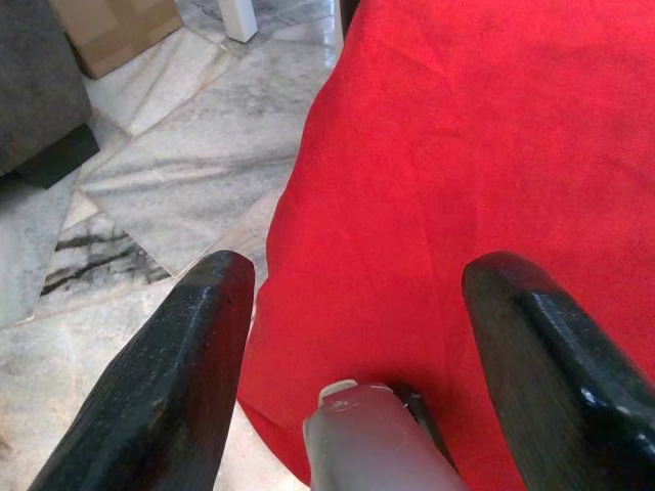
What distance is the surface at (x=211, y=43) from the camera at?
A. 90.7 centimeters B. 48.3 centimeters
A

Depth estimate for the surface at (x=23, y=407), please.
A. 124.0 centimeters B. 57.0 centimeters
B

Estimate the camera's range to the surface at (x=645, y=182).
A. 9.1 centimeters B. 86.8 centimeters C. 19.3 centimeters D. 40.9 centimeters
C

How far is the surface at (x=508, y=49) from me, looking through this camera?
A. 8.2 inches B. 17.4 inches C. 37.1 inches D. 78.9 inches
A

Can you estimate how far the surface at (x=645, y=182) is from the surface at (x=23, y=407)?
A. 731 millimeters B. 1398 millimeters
A

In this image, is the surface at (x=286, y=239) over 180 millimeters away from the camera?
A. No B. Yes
B

